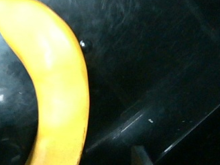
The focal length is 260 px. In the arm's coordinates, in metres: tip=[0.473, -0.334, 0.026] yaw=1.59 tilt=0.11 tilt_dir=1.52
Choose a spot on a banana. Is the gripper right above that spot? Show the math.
Banana: at (54, 92)
Spot straight below the gripper: (56, 152)
Offset right in the picture ≈ 0.000 m
Offset up in the picture ≈ 0.040 m
Picture right, in the arm's axes = (cos(yaw), sin(yaw)) = (cos(1.59), sin(1.59)) = (-0.019, 1.000)
Picture up, in the arm's axes = (-sin(yaw), cos(yaw)) = (-1.000, -0.019)
Move = offset right * picture right + offset up * picture up = 0.000 * (-0.019, 1.000) + 0.040 * (-1.000, -0.019) = (-0.040, -0.001) m
Goal = tip + move = (0.473, -0.334) + (-0.040, -0.001) = (0.433, -0.335) m
Distance to move = sqrt((-0.040)^2 + (-0.001)^2) = 0.040 m
Lined up (within 0.02 m)? 0.040 >= 0.02, so no
